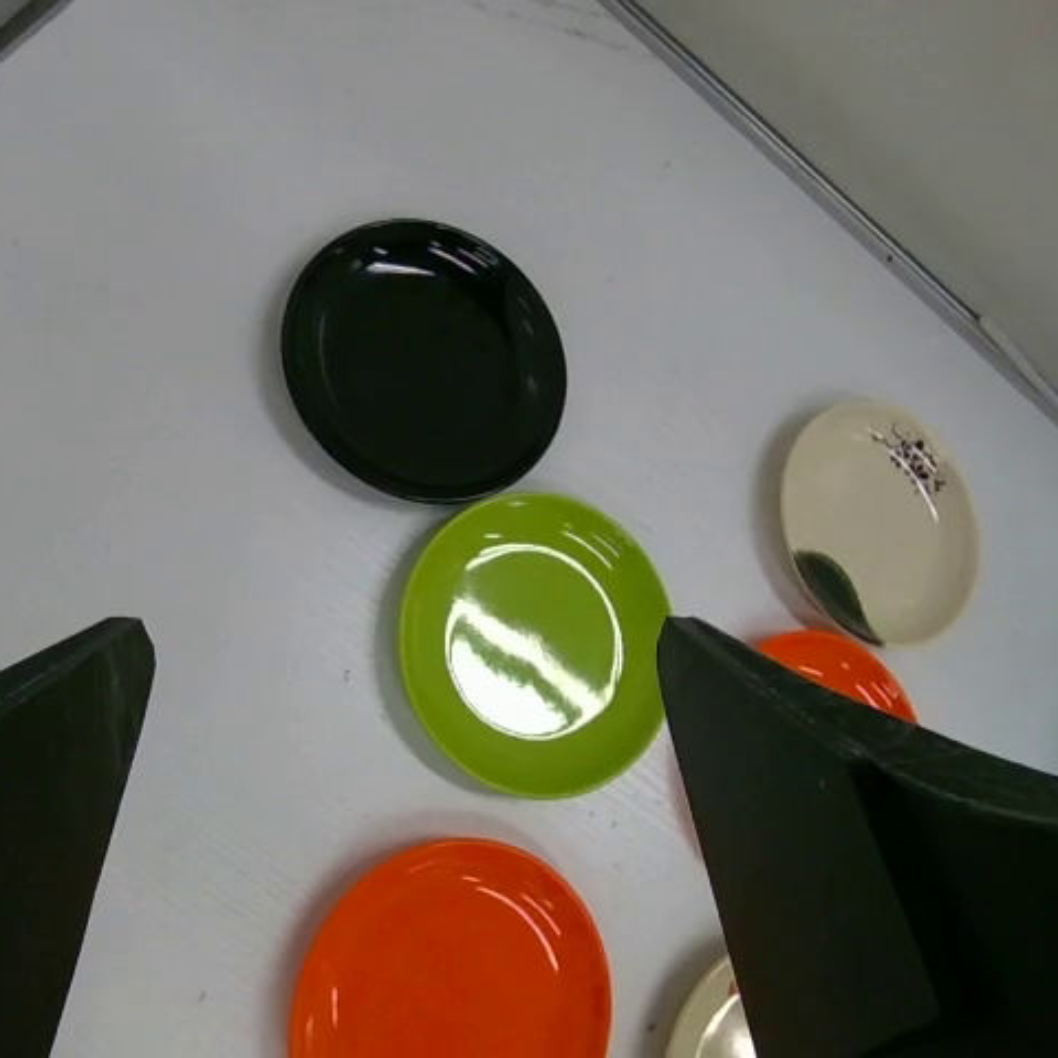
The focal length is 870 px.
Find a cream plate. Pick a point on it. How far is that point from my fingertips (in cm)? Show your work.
Where the fingertips would meet: at (400, 635), depth ≈ 14.9 cm
Cream plate: at (876, 501), depth ≈ 53.2 cm
Ahead = object depth − fingertip depth = 53.2 − 14.9 = 38.3 cm
Right of the fingertips ≈ 28.0 cm
Down from the fingertips ≈ -4.1 cm
Total distance = √(ahead² + right² + down²) = √(38.3² + 28.0² + (-4.1)²) = 47.6 cm
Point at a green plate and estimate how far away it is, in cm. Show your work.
Location: (532, 605)
Edge pixels: (524, 794), (541, 495)
Size in pixels = √((541 − 524)² + (794 − 495)²) = 299 px
Real size ≈ 14.9 cm
Depth = focal length × real size / size in pixels = 870 × 14.9 / 299 = 43.4 cm
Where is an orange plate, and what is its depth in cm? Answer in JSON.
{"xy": [463, 953], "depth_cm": 39.4}
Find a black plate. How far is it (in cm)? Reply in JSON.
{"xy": [419, 342], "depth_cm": 44.2}
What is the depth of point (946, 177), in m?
0.54
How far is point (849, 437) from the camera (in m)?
0.53
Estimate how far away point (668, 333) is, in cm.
50.4
